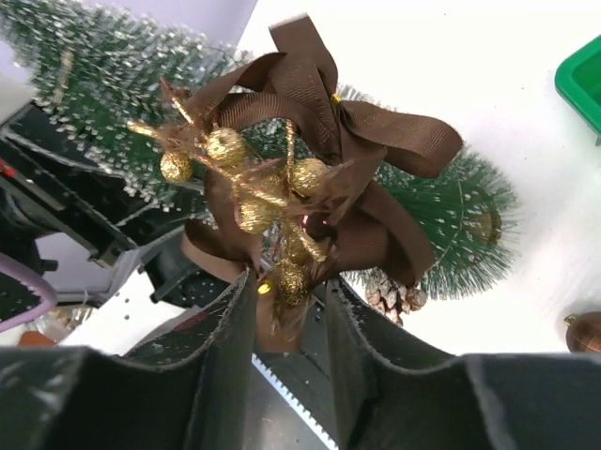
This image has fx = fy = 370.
(1) Fingertips: closer than 5 centimetres to the tree at (97, 60)?
Solution: no
(2) i need the depth for the green tray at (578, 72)
Use centimetres. No need to be exact.
Solution: 29 centimetres
(3) Is the target, the green tray, left or right of where the fingers are?
Solution: right
